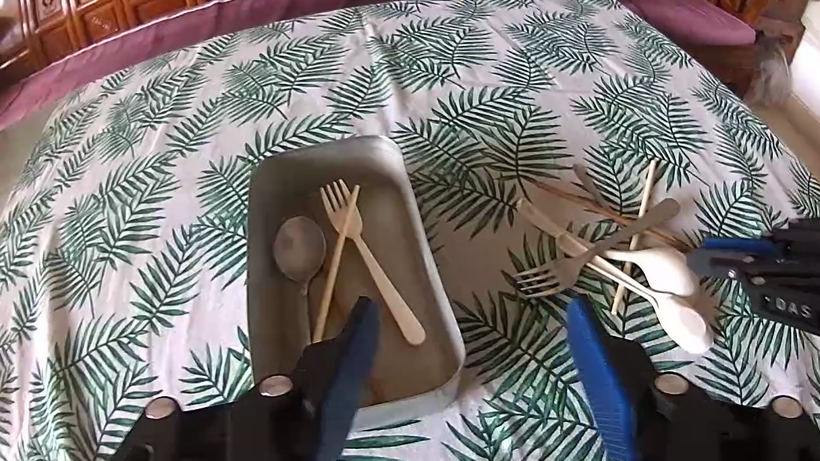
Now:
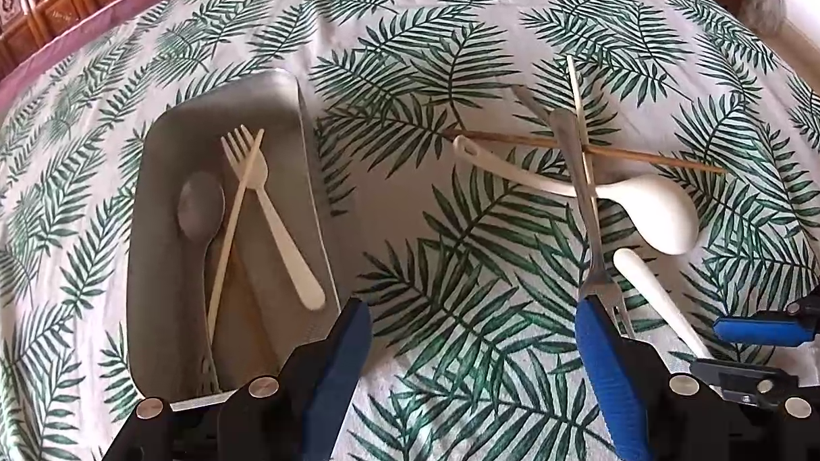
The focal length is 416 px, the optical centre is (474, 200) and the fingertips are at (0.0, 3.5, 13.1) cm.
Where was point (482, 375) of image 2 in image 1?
[551, 399]
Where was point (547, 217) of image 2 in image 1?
[598, 280]
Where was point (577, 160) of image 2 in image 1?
[620, 235]
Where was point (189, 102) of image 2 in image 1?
[284, 149]
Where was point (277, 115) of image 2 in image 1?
[374, 175]
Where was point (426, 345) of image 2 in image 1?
[507, 375]
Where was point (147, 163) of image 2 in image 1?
[252, 203]
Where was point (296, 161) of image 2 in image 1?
[387, 217]
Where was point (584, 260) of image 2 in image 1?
[626, 315]
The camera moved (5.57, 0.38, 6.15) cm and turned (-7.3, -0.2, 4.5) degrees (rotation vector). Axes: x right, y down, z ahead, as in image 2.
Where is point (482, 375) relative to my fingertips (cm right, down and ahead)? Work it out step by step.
Match in image 1: (551, 399)
Lens distortion: too large to triangulate
Depth by eye: about 20.0 cm
Right of the camera: about 0.4 cm
Down from the camera: about 9.0 cm
Offset = (right, down, depth) - fingertips = (0.4, 9.0, 20.0) - (0.0, 3.5, 13.1) = (0.4, 5.5, 6.9) cm
Between the fingers? no
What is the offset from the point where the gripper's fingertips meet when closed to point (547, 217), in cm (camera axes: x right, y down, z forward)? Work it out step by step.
Match in image 1: (598, 280)
Lens distortion: too large to triangulate
Depth by eye: about 25.6 cm
Right of the camera = (x - centre x) * depth / focal length = (547 - 474) * 25.6 / 416 = 4.5 cm
Down from the camera = (y - centre y) * depth / focal length = (217 - 200) * 25.6 / 416 = 1.0 cm
Offset = (right, down, depth) - fingertips = (4.5, 1.0, 25.6) - (0.0, 3.5, 13.1) = (4.5, -2.5, 12.5) cm
Between the fingers? no
